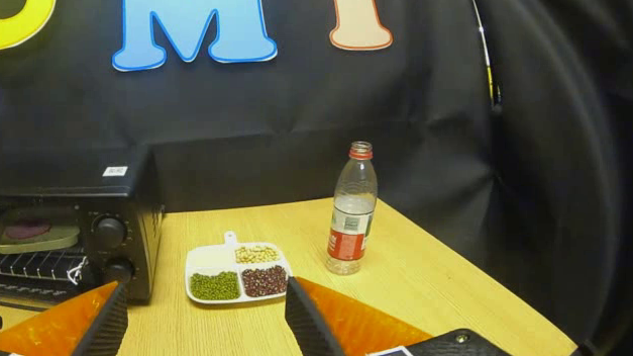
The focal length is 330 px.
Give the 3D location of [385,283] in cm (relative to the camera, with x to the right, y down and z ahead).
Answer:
(11.8, 18.2, 48.0)

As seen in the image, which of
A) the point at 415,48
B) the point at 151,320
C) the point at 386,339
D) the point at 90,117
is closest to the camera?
the point at 386,339

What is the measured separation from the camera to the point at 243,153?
67.3cm

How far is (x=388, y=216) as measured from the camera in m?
0.708

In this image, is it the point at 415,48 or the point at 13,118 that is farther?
the point at 415,48

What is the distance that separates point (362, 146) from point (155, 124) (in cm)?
41.1

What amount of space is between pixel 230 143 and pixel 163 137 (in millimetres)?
143

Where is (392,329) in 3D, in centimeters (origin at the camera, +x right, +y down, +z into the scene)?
(3.3, 6.1, 10.6)

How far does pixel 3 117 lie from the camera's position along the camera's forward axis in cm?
42.9

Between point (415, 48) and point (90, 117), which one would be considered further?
point (415, 48)

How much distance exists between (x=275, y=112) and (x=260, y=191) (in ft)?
0.654

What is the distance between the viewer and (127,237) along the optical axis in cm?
32.3

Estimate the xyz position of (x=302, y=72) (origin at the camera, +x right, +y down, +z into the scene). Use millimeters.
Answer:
(-20, -255, 671)

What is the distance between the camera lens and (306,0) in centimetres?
63.0

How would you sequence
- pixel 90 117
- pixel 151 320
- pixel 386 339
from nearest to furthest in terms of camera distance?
1. pixel 386 339
2. pixel 151 320
3. pixel 90 117

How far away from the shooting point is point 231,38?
587mm

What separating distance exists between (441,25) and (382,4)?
0.188 m

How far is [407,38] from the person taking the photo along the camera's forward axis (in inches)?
29.47

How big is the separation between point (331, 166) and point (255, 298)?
0.432 metres

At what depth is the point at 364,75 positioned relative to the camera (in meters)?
0.729

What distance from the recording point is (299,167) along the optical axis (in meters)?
0.732

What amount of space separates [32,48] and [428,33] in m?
0.953
